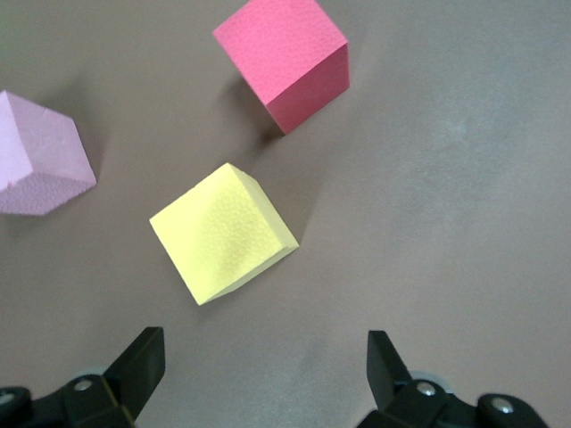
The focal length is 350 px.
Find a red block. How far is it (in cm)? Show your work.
Pixel: (285, 58)
Edges: (247, 83), (331, 21)
Size in the image = sqrt((331 - 247)^2 + (83 - 21)^2) = 104 px
True size: about 6.1 cm
Distance from the camera = focal length * true size / size in the image = 350 * 6.1 / 104 = 20.5 cm
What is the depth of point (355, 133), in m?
0.25
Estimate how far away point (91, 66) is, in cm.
29.5
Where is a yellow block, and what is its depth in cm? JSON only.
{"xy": [223, 233], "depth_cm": 19.6}
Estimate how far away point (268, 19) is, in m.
0.21
